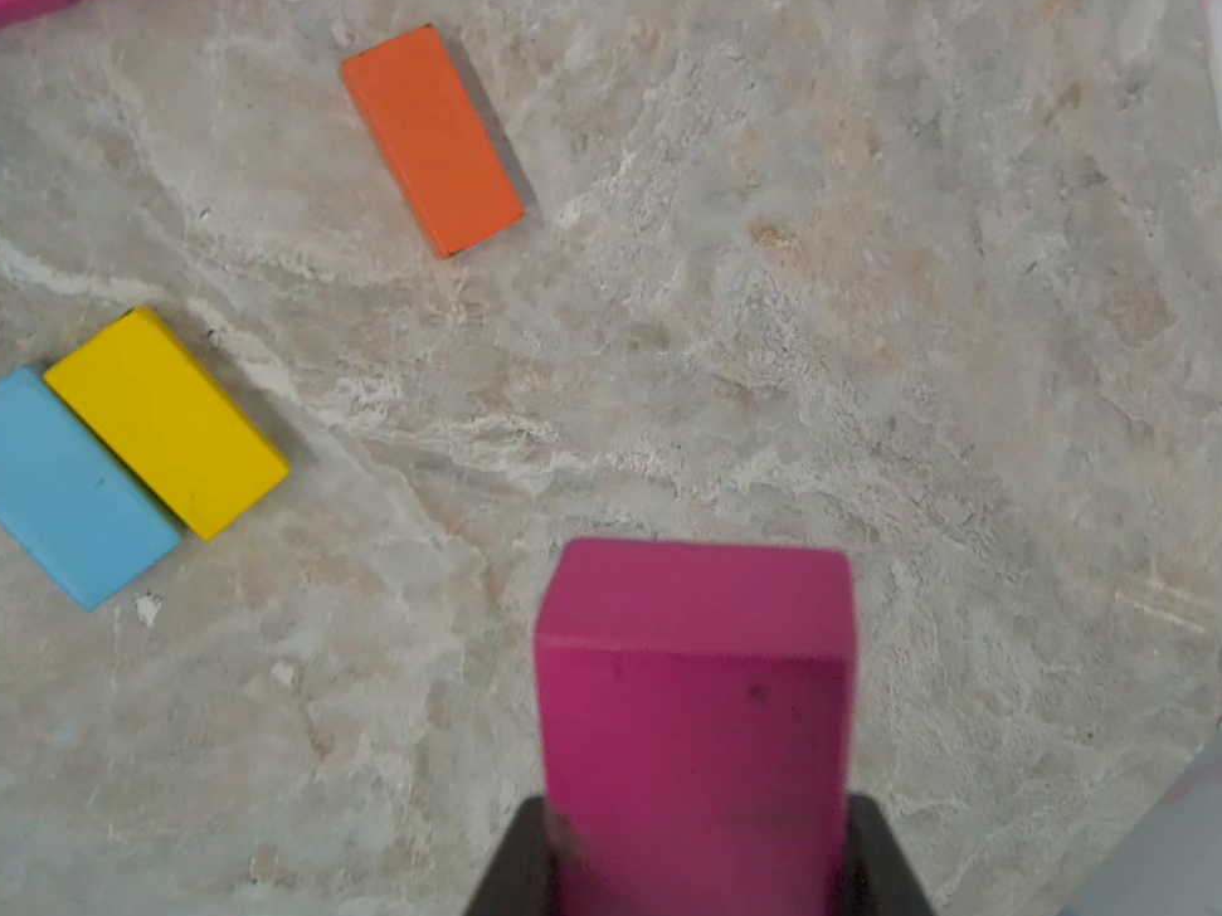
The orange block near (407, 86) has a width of 3 cm.
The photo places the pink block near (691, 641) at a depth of 7 cm.
